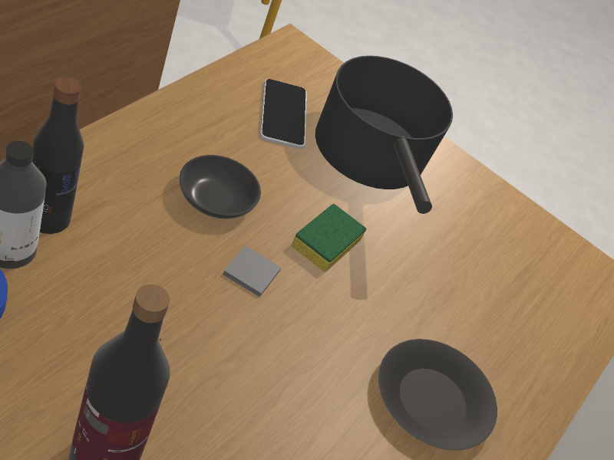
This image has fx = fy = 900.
farthest of the spot at pixel column 53, row 125 and the spot at pixel column 275, row 271: the spot at pixel column 275, row 271
the bottle at column 20, row 205 distance from viewpoint: 3.4 ft
the tile at column 252, row 271 depth estimate: 4.1 ft
